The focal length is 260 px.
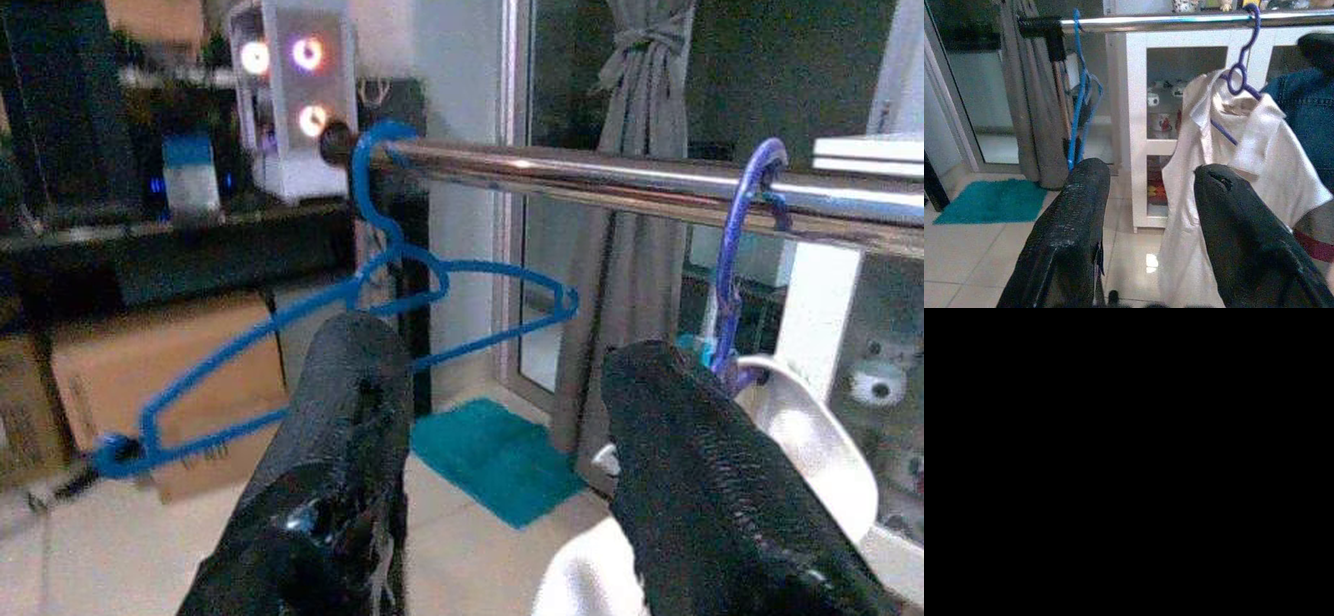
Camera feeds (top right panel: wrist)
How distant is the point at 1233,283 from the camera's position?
0.236 feet

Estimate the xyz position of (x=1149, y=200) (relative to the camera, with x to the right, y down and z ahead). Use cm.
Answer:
(7.4, 18.9, 108.4)

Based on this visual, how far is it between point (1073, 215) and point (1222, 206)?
1.68 inches

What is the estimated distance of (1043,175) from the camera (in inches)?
50.46

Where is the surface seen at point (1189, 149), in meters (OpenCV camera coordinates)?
(0.101, -0.009, 0.460)

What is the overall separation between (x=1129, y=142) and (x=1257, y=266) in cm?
88.5

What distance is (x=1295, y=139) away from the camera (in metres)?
0.340

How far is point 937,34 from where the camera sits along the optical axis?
1.176m

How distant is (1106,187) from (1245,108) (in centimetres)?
34.6

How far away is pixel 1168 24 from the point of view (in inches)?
13.52

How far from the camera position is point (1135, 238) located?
1054 mm

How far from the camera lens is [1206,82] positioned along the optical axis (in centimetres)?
39.2

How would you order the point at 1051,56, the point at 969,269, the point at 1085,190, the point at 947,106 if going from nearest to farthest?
the point at 1085,190 < the point at 1051,56 < the point at 969,269 < the point at 947,106

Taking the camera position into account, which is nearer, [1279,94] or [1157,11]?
[1279,94]

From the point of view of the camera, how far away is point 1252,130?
1.146 feet

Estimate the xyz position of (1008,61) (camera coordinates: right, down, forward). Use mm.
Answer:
(-488, -372, 1031)

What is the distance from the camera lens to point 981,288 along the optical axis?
88.9cm

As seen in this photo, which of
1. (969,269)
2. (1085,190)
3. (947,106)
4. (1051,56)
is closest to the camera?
(1085,190)

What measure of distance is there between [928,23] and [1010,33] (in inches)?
17.96

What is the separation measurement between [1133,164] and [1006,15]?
2.387 ft

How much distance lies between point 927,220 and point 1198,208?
4.635ft

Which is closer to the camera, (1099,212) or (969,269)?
(1099,212)
